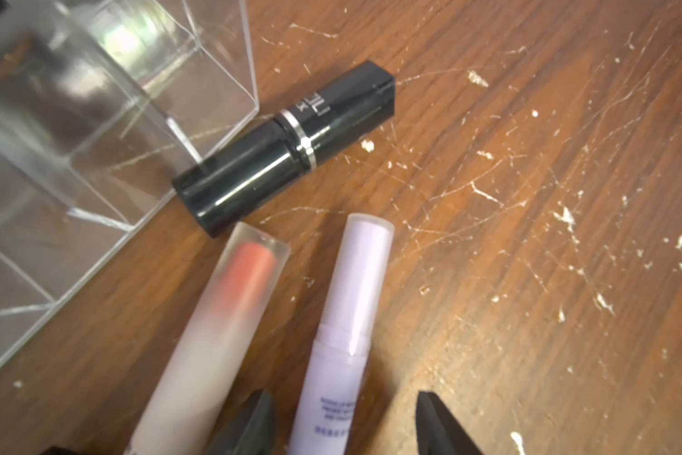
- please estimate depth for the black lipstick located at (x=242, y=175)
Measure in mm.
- Somewhere near 93 mm.
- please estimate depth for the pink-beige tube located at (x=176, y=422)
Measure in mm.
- Somewhere near 81 mm.
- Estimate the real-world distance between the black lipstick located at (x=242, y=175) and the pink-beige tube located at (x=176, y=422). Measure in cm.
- The distance is about 6.5 cm.
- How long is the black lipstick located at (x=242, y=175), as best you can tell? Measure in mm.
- Roughly 77 mm.
